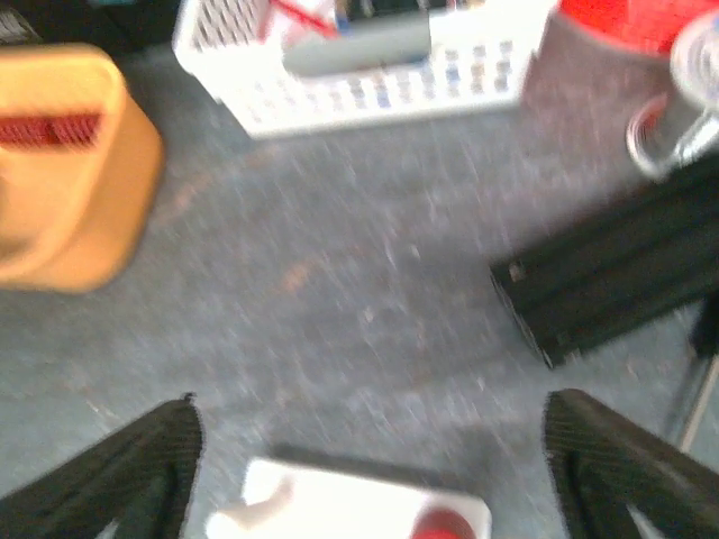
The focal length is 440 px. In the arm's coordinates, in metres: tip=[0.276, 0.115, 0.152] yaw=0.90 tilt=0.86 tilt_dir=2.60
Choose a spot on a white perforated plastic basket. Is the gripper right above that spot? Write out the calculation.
White perforated plastic basket: at (485, 45)
Going straight down, the gripper lands at: (408, 431)
Offset right in the image: about 0.054 m
Offset up in the image: about 0.194 m
Image right, in the arm's axes = (cos(yaw), sin(yaw)) = (cos(0.90), sin(0.90)) = (0.622, 0.783)
Image up, in the arm's axes = (-sin(yaw), cos(yaw)) = (-0.783, 0.622)
Move = offset right * image right + offset up * image up = 0.054 * (0.622, 0.783) + 0.194 * (-0.783, 0.622) = (-0.118, 0.163) m
New position = tip + move = (0.276, 0.115) + (-0.118, 0.163) = (0.158, 0.278) m
Distance to move = sqrt((-0.118)^2 + 0.163^2) = 0.201 m
Lined up (within 0.02 m)? 0.201 >= 0.02, so no
